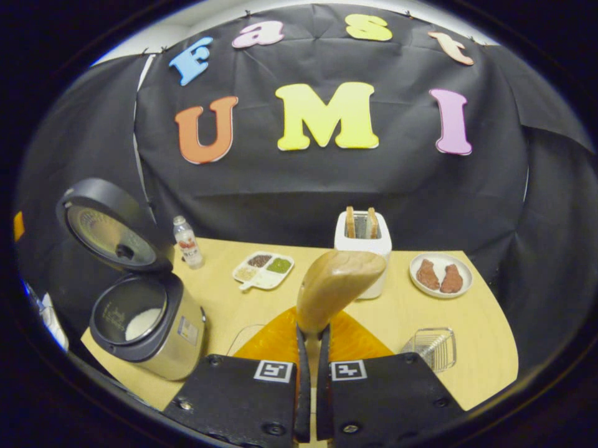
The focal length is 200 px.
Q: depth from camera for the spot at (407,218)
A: 26.8 inches from the camera.
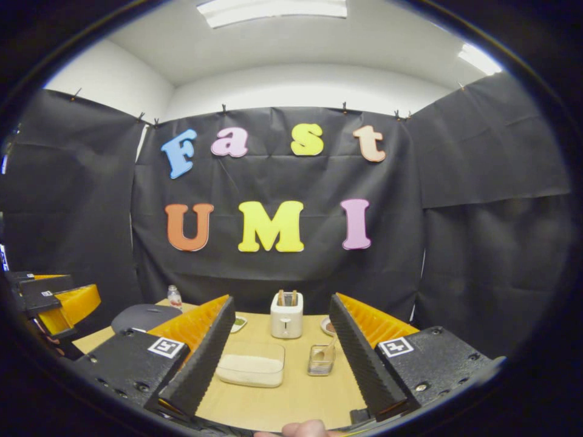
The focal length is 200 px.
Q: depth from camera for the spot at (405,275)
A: 37.8 inches from the camera.
